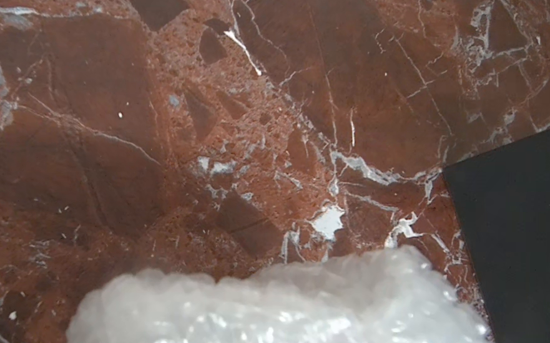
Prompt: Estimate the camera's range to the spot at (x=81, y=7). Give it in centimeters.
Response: 17.9 cm

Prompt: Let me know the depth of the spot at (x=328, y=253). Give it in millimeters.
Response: 217 mm

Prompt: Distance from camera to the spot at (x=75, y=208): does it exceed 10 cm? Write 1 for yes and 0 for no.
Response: 1

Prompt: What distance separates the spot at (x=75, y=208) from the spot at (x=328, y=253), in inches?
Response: 4.9 in

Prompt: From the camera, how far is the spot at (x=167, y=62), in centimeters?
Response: 19.6 cm

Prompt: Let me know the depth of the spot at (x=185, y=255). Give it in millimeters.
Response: 173 mm

